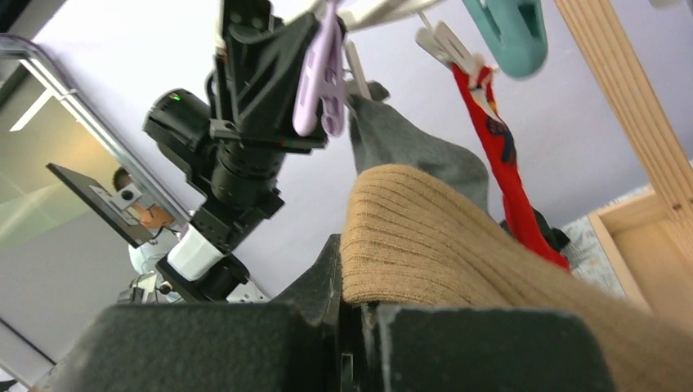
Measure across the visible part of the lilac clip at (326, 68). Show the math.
Physical span ≈ 2.4 cm
Edges: (301, 68), (343, 68)
Span in pixels = 343 - 301 = 42 px
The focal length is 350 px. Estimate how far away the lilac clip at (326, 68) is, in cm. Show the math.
Distance from the camera = focal length · physical span / span in pixels = 350 · 2.4 / 42 = 20.0 cm
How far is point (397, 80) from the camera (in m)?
0.66
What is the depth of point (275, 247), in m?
0.83
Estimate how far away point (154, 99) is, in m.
0.74
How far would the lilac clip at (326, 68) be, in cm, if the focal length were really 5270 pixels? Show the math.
Distance from the camera = focal length · physical span / span in pixels = 5270 · 2.4 / 42 = 301.1 cm
